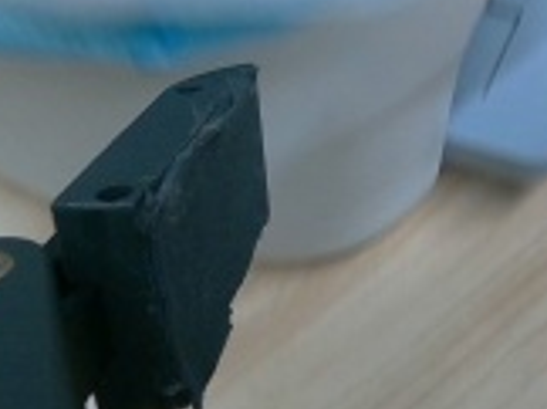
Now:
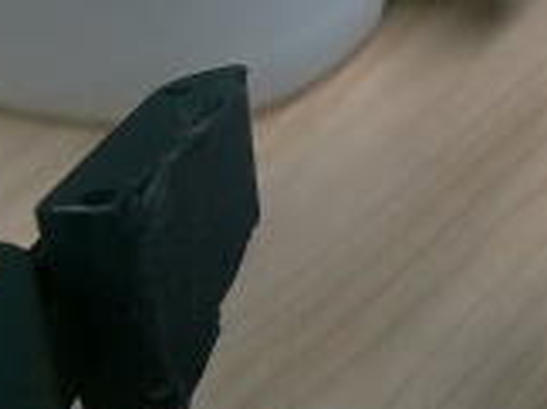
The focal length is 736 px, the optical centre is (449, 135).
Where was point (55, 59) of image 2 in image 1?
hidden
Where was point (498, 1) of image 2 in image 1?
[522, 171]
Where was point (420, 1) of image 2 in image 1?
[463, 168]
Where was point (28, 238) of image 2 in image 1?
hidden
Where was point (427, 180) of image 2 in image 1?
[460, 315]
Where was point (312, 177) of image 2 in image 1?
[376, 307]
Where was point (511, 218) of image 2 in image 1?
[521, 348]
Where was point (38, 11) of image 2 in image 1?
hidden
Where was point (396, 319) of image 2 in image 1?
out of view
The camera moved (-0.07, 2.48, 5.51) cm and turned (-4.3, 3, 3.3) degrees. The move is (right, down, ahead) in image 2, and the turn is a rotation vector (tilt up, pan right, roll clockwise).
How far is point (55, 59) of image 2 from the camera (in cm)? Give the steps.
In image 1: hidden, so can't triangulate
Depth by eye ≈ 13.3 cm
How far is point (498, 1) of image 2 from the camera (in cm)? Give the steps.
In image 1: (522, 171)
Lens distortion: small
Without the rotation = (522, 171) rotated by (4.3, -3, -3.3) degrees = (484, 113)
Disparity in y = 113 - 1 = 112 px
Pixels from centre = 113 - 135 = -22 px
Depth = (focal length * move down - pixels from centre * move ahead) / disparity = (736 * 2.48 - (-22) * 5.51) / 112 = (1825.28 - (-121.22)) / 112 = 1946.5 / 112 = 17.4 cm
